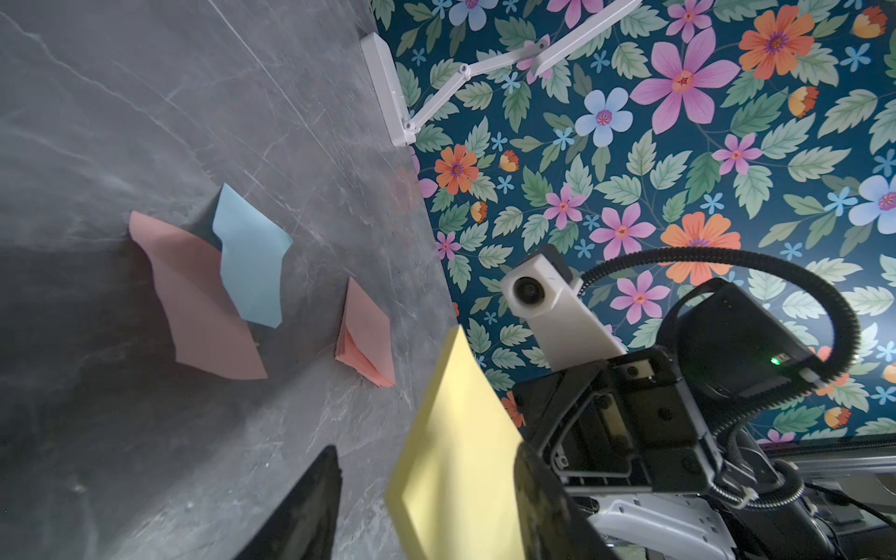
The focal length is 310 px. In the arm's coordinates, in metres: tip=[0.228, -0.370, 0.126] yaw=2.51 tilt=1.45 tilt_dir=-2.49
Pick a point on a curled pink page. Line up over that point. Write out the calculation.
Curled pink page: at (210, 331)
Where the gripper would land: (174, 498)
Offset right in the picture ≈ -0.023 m (measured in the arm's xy plane; from this camera angle, the point appears right of the landing spot)
Offset up in the picture ≈ 0.061 m
Picture right, in the arm's axes = (cos(yaw), sin(yaw)) = (cos(2.51), sin(2.51)) = (-0.807, 0.590)
Picture up, in the arm's axes = (-sin(yaw), cos(yaw)) = (-0.590, -0.807)
Move = offset right × picture right + offset up × picture up = -0.023 × (-0.807, 0.590) + 0.061 × (-0.590, -0.807) = (-0.017, -0.063) m
Target = tip + move = (0.228, -0.370) + (-0.017, -0.063) = (0.211, -0.433) m
Length of the move = √((-0.017)² + (-0.063)²) = 0.065 m
Lined up before moving (within 0.02 m)? 0.065 ≥ 0.02, so no
